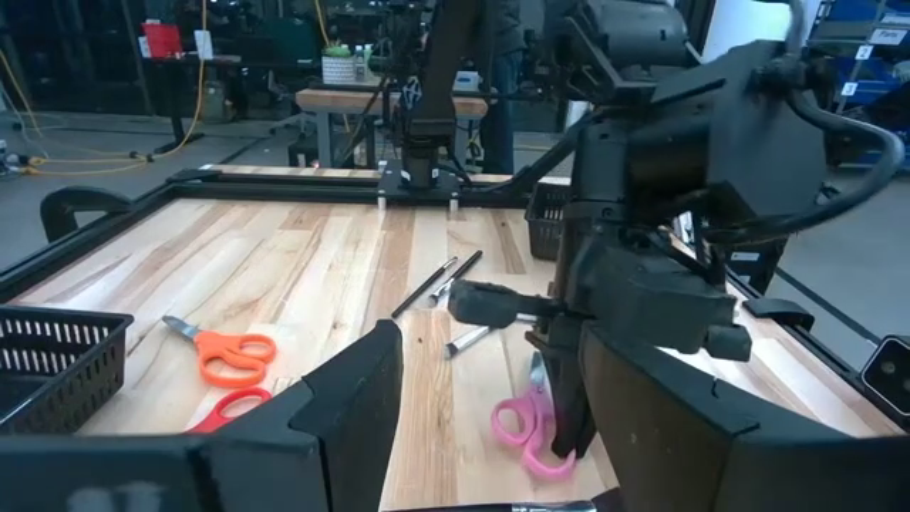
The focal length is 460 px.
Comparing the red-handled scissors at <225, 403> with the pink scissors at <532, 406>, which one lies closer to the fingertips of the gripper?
the pink scissors
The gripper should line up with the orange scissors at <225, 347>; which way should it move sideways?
left
